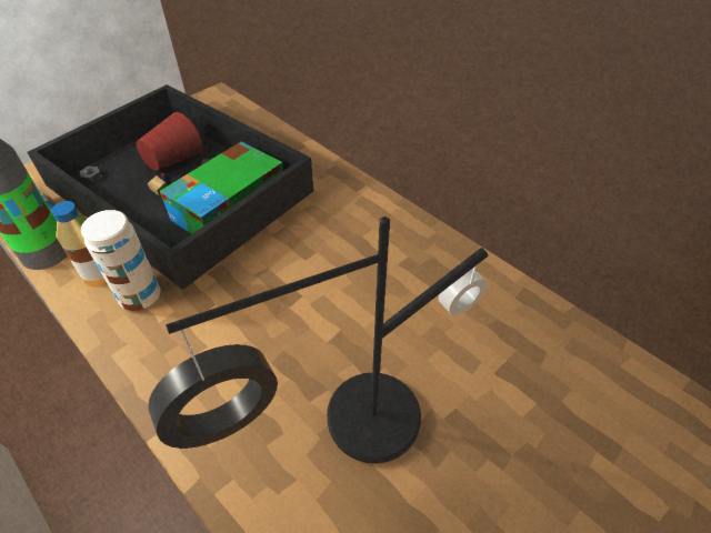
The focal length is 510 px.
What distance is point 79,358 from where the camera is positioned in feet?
5.107

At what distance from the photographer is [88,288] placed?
2.586 feet

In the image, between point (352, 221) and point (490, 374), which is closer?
point (490, 374)

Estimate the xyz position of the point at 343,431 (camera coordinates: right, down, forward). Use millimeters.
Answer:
(-14, 200, 620)

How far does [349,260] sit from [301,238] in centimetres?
9.5

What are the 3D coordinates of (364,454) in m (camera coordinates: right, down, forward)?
(0.011, 0.221, 0.601)

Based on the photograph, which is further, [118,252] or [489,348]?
[489,348]

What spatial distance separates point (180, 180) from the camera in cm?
85.7

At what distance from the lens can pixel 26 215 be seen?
744 mm

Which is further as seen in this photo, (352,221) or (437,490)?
(352,221)

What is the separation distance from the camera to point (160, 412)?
1.326 ft

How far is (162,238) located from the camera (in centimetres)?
85.6

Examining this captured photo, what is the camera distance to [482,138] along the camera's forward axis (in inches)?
91.56

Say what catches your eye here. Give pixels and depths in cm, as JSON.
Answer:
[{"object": "nut", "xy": [90, 174], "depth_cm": 94.3}, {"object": "box", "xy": [218, 185], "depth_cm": 84.5}, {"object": "bottle", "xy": [76, 242], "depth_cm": 71.9}]

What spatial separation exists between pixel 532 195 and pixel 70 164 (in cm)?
166.3

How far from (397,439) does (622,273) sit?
1473mm

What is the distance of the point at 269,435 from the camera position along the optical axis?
0.631m

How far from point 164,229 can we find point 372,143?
156.1 centimetres
